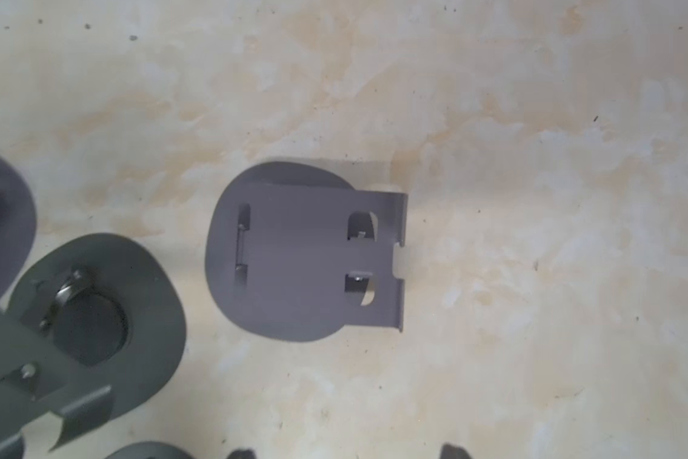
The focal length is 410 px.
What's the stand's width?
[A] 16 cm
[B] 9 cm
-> B
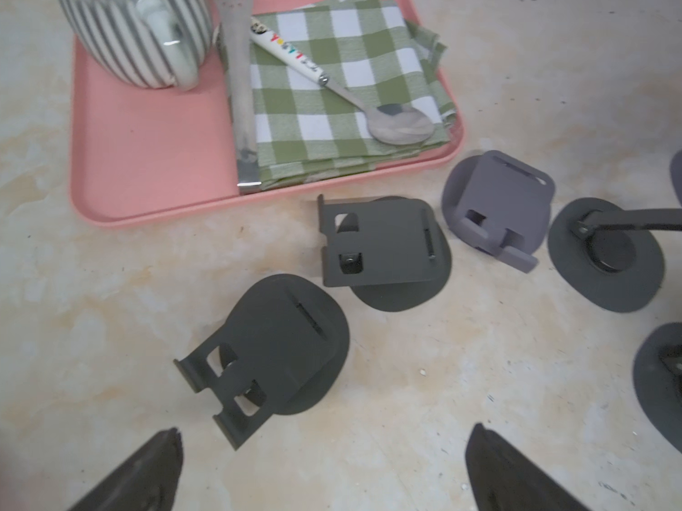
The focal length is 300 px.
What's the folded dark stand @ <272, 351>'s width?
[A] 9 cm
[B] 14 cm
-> A
